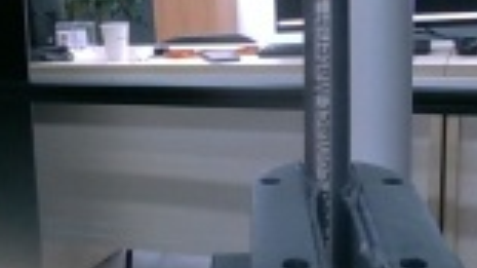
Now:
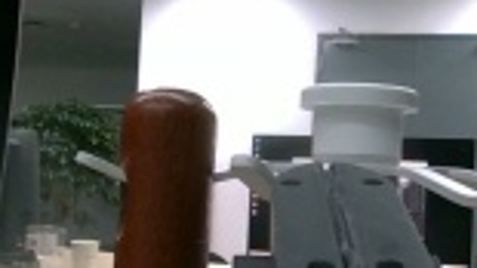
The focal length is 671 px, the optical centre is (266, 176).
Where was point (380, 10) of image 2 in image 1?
out of view
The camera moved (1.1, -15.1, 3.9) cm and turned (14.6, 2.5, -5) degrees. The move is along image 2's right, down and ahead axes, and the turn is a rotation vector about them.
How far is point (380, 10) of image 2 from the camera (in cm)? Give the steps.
Match in image 1: out of view, so can't triangulate
Depth ~ 459.0 cm
